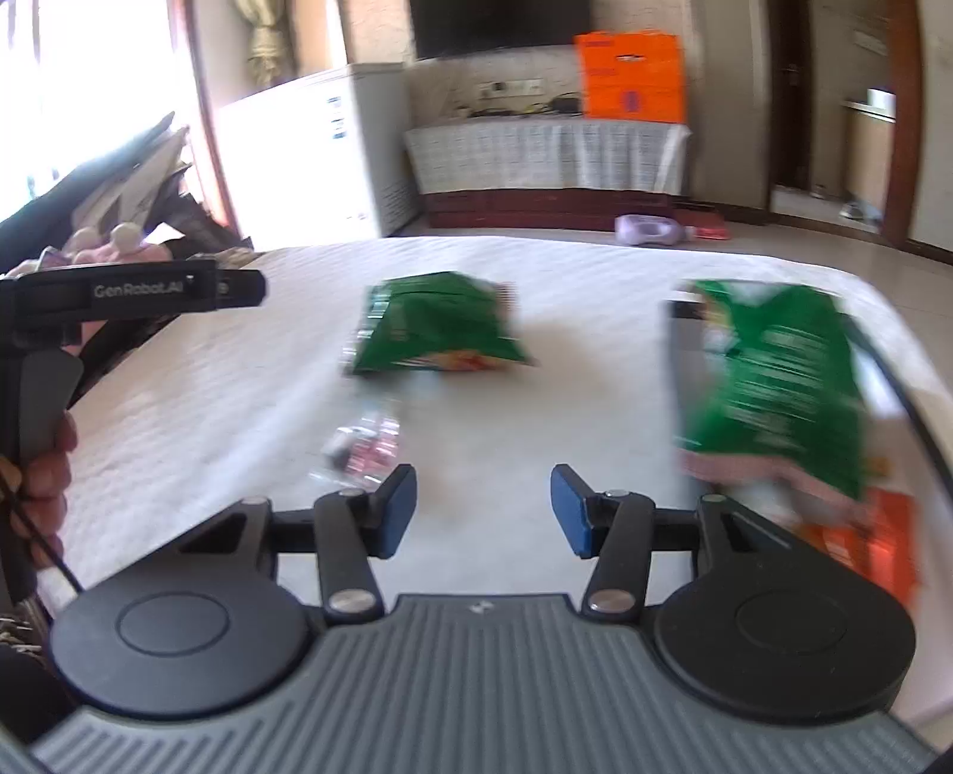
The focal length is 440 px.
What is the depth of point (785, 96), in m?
2.293
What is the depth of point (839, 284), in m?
0.376
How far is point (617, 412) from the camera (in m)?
0.273
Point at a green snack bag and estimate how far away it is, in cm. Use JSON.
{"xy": [445, 321], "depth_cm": 29.9}
